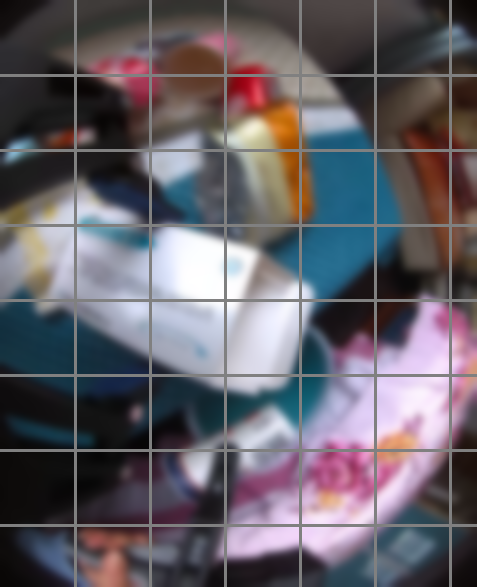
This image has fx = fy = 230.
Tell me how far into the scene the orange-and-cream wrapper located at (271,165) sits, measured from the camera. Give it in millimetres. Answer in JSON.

{"value_mm": 145}

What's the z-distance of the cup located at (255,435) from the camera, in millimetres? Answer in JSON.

{"value_mm": 151}

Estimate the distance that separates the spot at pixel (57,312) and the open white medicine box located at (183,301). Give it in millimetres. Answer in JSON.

{"value_mm": 147}

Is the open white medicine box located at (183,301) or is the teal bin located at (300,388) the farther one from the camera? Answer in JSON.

{"value": "teal bin"}

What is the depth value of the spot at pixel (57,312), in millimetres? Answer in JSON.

{"value_mm": 147}

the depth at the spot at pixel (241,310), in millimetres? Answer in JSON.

{"value_mm": 91}

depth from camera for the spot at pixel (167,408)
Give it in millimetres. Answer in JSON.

{"value_mm": 184}

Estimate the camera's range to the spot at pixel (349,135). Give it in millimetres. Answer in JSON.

{"value_mm": 257}

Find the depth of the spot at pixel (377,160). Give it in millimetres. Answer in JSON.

{"value_mm": 281}

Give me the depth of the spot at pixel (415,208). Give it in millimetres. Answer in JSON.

{"value_mm": 697}

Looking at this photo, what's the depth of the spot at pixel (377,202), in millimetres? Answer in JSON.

{"value_mm": 280}

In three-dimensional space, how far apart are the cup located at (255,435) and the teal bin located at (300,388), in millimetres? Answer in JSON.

{"value_mm": 248}

